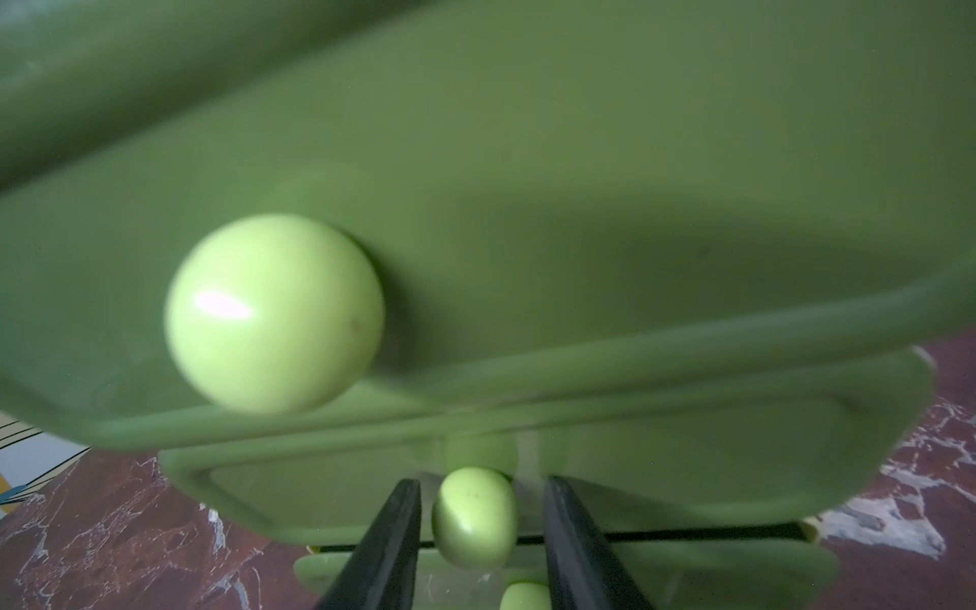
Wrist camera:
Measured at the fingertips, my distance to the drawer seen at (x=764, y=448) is 0.07 m.
